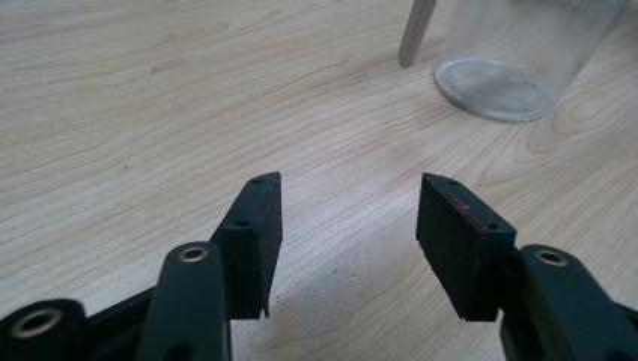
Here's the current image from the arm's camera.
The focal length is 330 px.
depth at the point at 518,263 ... 0.067 metres.
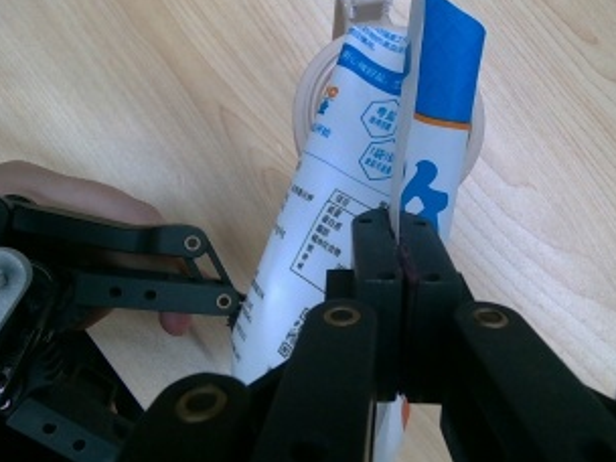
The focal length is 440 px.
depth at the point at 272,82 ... 0.274 metres.
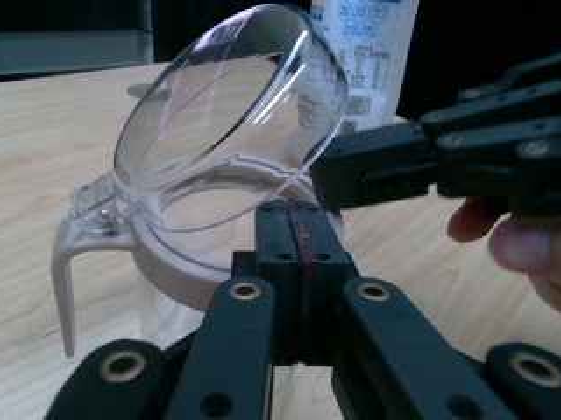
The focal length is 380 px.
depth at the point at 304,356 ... 0.082 metres.
